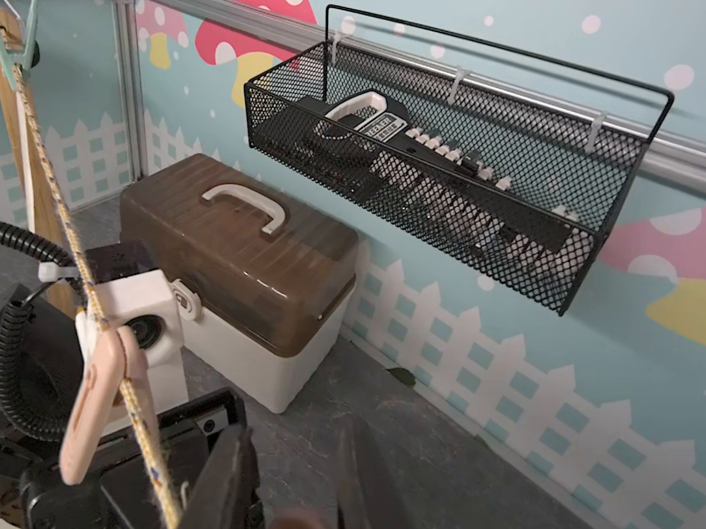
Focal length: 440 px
Which has more distance from the camera: point (283,419) or point (553,172)?
=> point (283,419)
Which is at less depth: point (100,432) or point (405,75)?
=> point (100,432)
In this picture, how far from the camera is point (340,109) (centimeters)? Round it.
=> 49 centimetres
